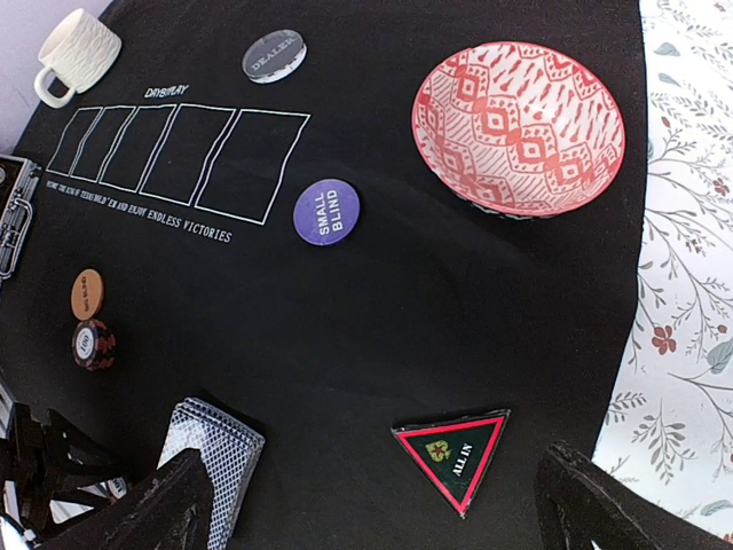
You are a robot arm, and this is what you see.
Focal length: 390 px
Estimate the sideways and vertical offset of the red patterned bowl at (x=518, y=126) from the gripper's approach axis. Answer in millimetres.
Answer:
97 mm right, then 75 mm up
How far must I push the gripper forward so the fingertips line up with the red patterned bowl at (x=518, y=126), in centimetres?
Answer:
roughly 18.7 cm
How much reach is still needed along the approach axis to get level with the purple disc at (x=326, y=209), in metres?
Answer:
roughly 0.188 m
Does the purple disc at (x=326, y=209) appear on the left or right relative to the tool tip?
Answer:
left
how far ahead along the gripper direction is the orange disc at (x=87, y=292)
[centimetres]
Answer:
roughly 19.9 cm
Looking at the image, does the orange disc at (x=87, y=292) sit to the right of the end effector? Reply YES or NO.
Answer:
NO
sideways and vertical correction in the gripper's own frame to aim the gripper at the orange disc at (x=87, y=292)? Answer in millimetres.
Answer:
260 mm left, then 56 mm down
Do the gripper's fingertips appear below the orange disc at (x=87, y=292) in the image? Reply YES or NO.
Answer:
YES
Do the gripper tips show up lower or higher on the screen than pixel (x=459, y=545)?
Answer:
higher
